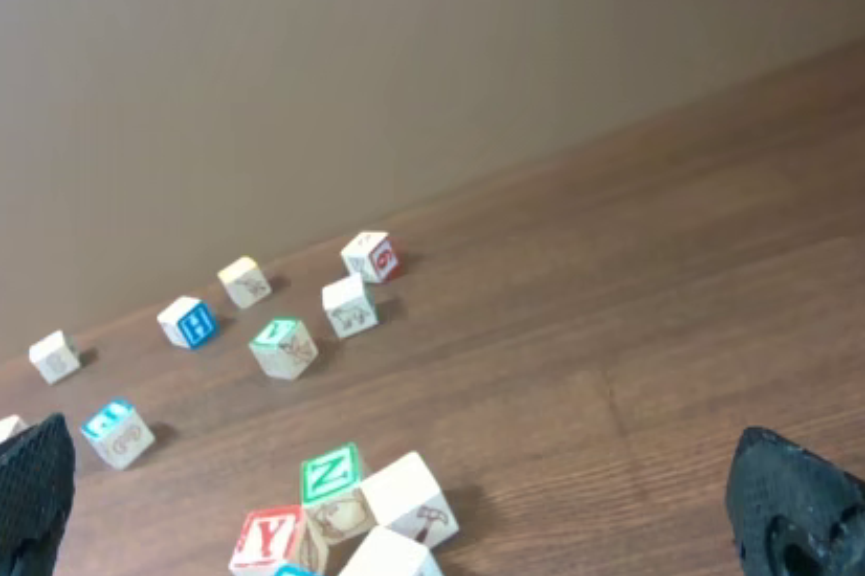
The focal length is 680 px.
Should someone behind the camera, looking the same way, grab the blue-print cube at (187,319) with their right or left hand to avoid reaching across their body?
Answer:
Left.
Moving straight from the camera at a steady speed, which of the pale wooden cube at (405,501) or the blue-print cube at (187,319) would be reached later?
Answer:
The blue-print cube.
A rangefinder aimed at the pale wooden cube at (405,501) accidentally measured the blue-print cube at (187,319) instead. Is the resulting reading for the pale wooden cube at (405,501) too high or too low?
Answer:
Too high.
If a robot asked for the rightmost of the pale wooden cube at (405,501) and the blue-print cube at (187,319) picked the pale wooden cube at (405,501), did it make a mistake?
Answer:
No.
